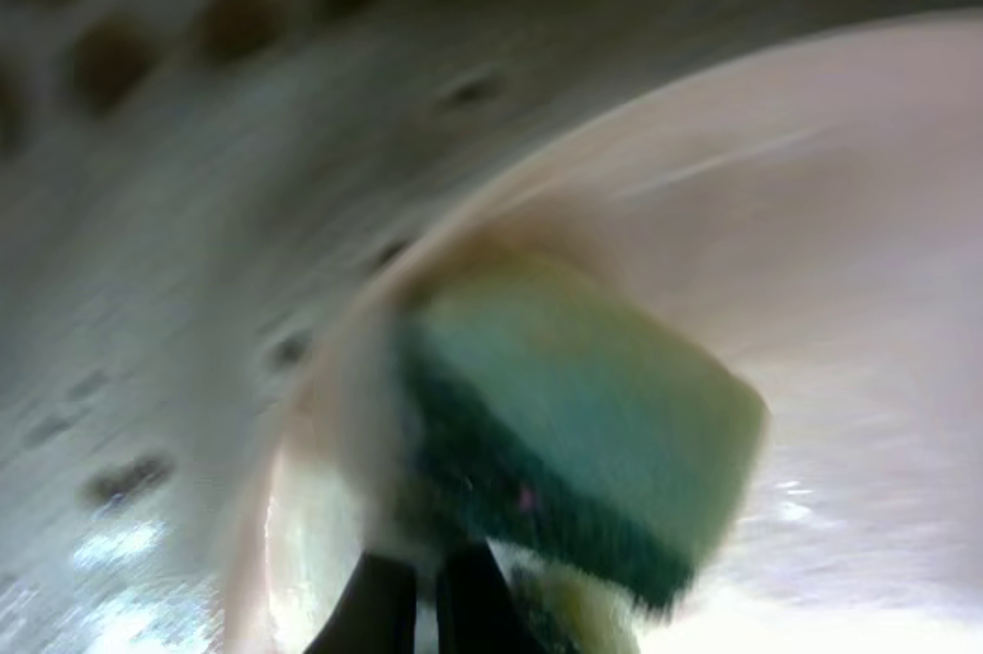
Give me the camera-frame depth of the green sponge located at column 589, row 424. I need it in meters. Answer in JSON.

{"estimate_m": 0.093}

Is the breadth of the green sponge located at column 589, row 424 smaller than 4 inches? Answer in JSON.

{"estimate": true}

